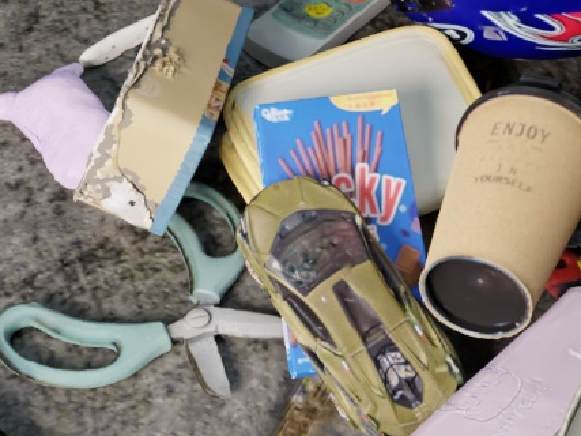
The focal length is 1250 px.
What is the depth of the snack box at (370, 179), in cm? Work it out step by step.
Opposite edges: (396, 91), (397, 266)
Physical size ≈ 10.0 cm
Size in pixels = √((397 - 396)² + (266 - 91)²) = 175 px
Distance from the camera = focal length × physical size / size in pixels = 1250 × 10.0 / 175 = 71.4 cm
